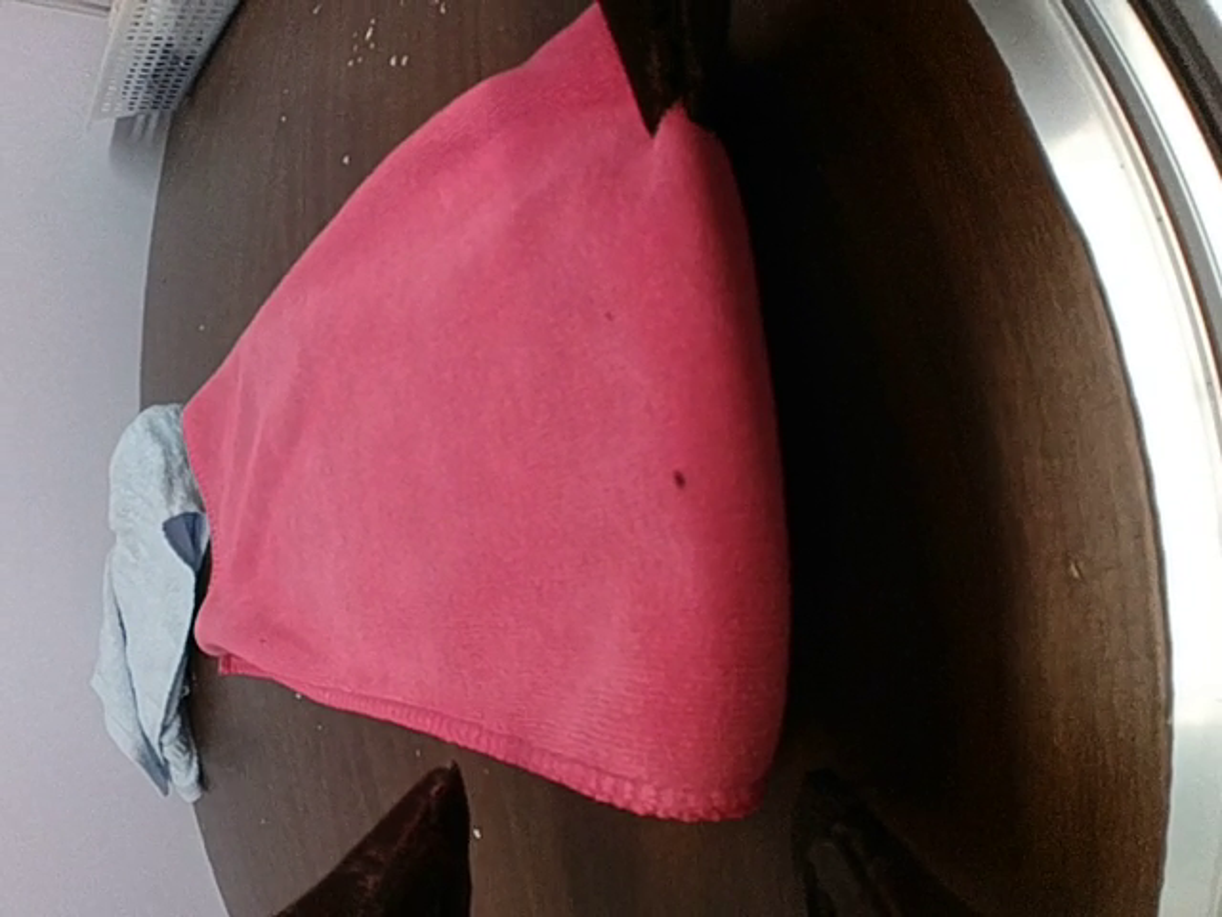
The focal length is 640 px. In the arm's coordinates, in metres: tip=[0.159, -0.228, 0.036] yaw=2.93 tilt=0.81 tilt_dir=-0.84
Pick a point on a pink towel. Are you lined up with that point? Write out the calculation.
Pink towel: pixel (482, 444)
Where the gripper would land, going straight down: (635, 811)
Offset right in the image ≈ -0.049 m
Offset up in the image ≈ 0.061 m
Image right, in the arm's axes = (cos(yaw), sin(yaw)) = (cos(2.93), sin(2.93)) = (-0.978, 0.210)
Image up, in the arm's axes = (-sin(yaw), cos(yaw)) = (-0.210, -0.978)
Move = offset right × image right + offset up × image up = -0.049 × (-0.978, 0.210) + 0.061 × (-0.210, -0.978) = (0.035, -0.070) m
New position = tip + move = (0.159, -0.228) + (0.035, -0.070) = (0.194, -0.298) m
Length of the move = √(0.035² + (-0.070)²) = 0.078 m
Lined up (within 0.02 m)? 0.078 ≥ 0.02, so no
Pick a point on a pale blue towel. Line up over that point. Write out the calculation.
Pale blue towel: pixel (159, 524)
Where the gripper would land, going straight down: (635, 811)
Offset right in the image ≈ -0.322 m
Offset up in the image ≈ 0.031 m
Image right, in the arm's axes = (cos(yaw), sin(yaw)) = (cos(2.93), sin(2.93)) = (-0.978, 0.210)
Image up, in the arm's axes = (-sin(yaw), cos(yaw)) = (-0.210, -0.978)
Move = offset right × image right + offset up × image up = -0.322 × (-0.978, 0.210) + 0.031 × (-0.210, -0.978) = (0.308, -0.098) m
New position = tip + move = (0.159, -0.228) + (0.308, -0.098) = (0.467, -0.326) m
Length of the move = √(0.308² + (-0.098)²) = 0.323 m
Lined up before the move (within 0.02 m)? 0.323 ≥ 0.02, so no
